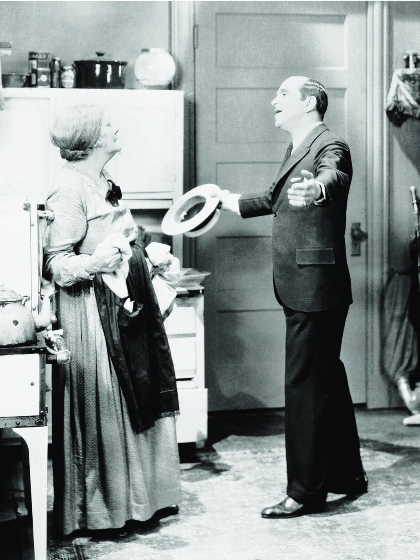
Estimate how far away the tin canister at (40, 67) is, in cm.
493.0
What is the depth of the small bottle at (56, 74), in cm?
496.1
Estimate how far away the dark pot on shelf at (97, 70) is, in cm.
496.9
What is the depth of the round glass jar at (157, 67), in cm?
507.0
